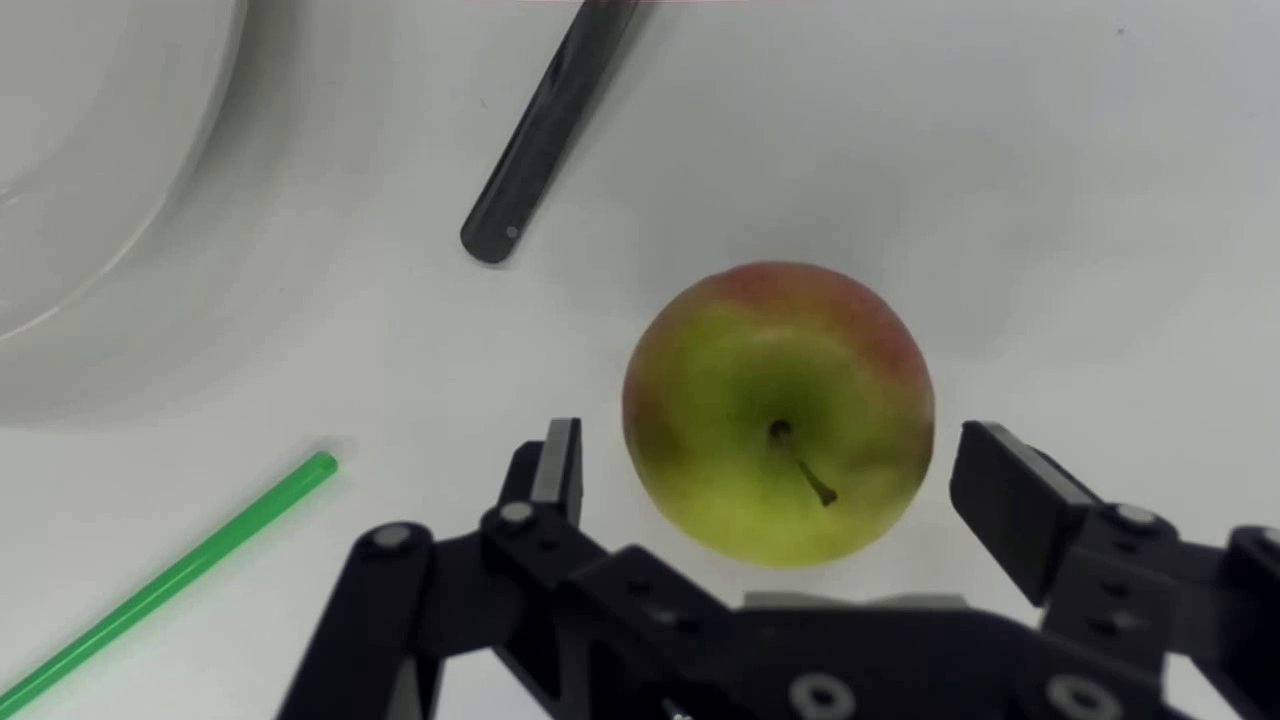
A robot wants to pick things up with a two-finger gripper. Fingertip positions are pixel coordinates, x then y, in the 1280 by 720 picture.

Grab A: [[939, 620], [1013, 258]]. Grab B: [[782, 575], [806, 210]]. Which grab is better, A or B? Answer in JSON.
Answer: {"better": "B", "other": "misses"}

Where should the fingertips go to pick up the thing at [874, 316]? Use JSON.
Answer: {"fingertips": [[592, 455], [956, 336]]}

